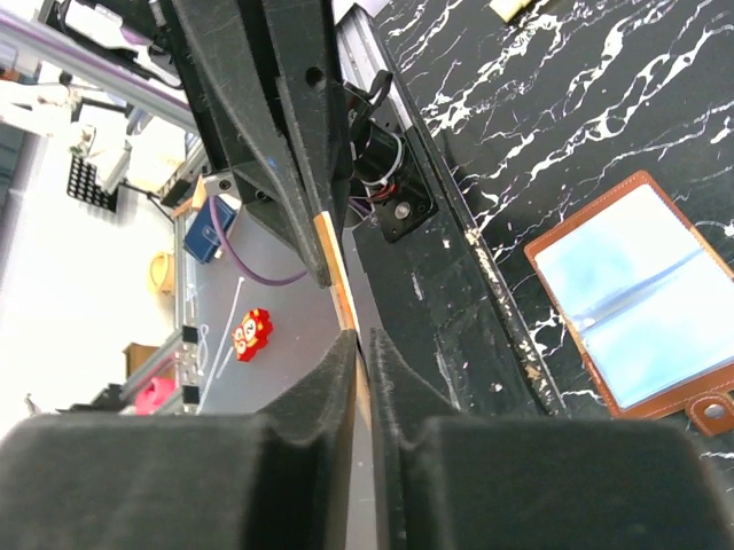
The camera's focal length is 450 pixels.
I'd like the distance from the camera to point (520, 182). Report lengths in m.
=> 0.403 meters.
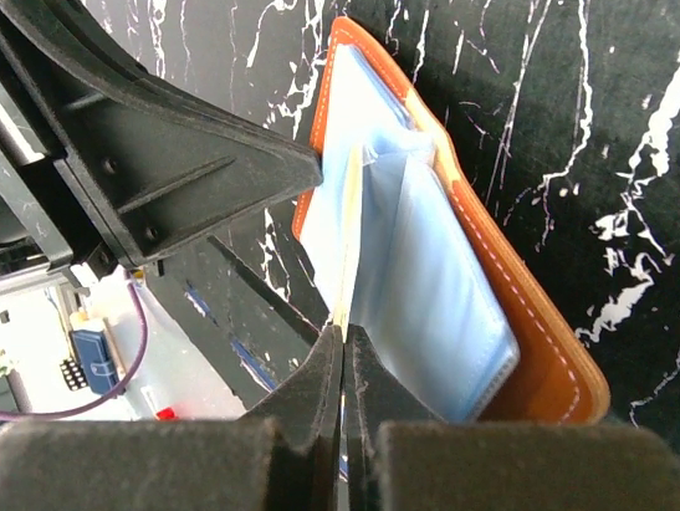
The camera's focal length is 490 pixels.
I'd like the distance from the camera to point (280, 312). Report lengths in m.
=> 0.296 meters.
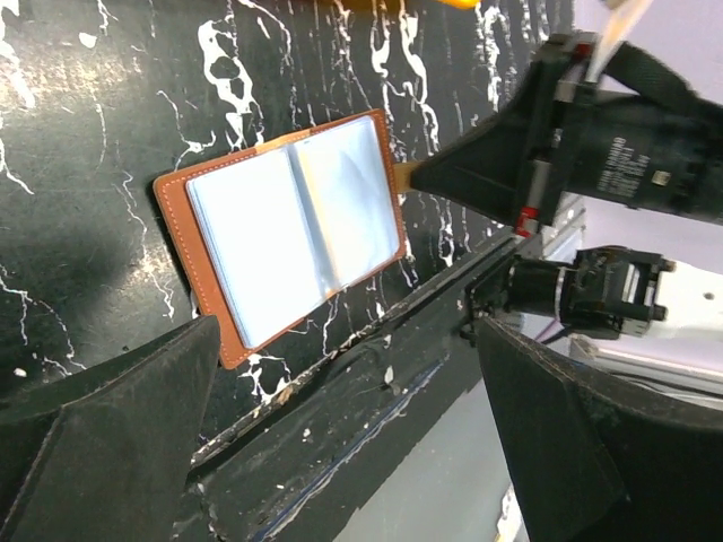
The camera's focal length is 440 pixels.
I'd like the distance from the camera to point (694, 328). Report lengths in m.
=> 0.374 meters.
